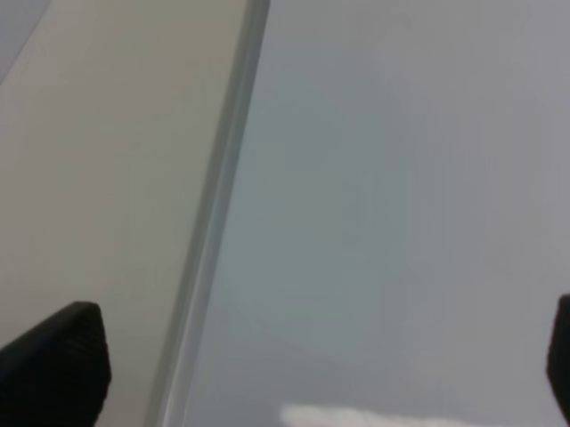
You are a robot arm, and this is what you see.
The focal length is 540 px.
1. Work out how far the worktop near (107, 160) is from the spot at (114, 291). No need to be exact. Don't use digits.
Twelve centimetres.
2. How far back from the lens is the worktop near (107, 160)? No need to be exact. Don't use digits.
Forty-nine centimetres.
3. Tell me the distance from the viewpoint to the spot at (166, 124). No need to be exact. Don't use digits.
Fifty centimetres.
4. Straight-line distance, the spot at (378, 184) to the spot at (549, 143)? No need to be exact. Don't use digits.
Fifteen centimetres.
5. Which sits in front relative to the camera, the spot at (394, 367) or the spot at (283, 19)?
The spot at (394, 367).
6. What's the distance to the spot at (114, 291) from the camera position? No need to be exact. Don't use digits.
Forty-three centimetres.
